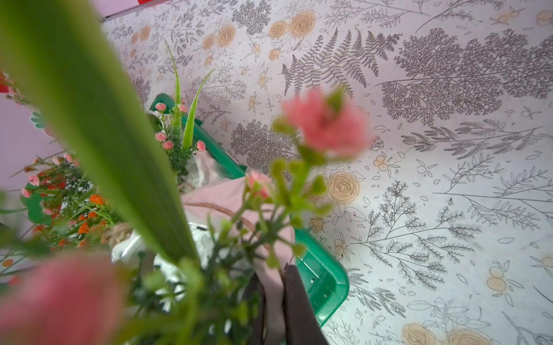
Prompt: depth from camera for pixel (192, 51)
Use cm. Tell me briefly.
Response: In this image, the depth of pixel (192, 51) is roughly 39.3 cm.

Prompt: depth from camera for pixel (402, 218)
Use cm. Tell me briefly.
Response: In this image, the depth of pixel (402, 218) is roughly 21.6 cm.

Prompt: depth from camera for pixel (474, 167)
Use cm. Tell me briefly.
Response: In this image, the depth of pixel (474, 167) is roughly 19.7 cm.

